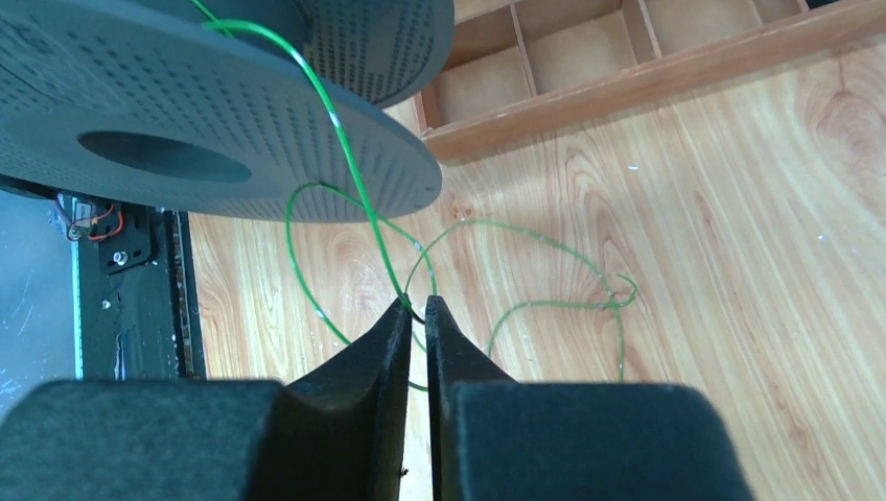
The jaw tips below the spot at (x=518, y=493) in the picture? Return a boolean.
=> false
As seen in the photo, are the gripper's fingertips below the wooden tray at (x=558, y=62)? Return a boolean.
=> true
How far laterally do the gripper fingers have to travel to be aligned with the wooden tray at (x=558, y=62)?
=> 10.2 centimeters right
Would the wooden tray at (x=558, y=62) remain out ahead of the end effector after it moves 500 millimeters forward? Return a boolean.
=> false
